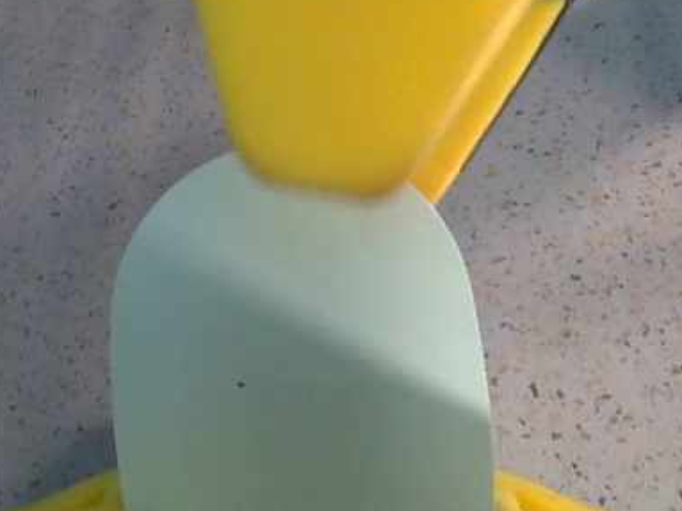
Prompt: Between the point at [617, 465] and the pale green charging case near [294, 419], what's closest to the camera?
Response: the pale green charging case near [294, 419]

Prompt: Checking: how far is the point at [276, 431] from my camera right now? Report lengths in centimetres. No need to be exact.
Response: 7 cm

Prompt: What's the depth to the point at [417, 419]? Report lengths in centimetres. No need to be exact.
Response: 7 cm

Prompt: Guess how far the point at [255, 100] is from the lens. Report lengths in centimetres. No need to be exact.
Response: 5 cm

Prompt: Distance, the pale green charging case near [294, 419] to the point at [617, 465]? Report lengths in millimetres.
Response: 209 mm

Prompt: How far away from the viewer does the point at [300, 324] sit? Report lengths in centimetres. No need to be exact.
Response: 7 cm

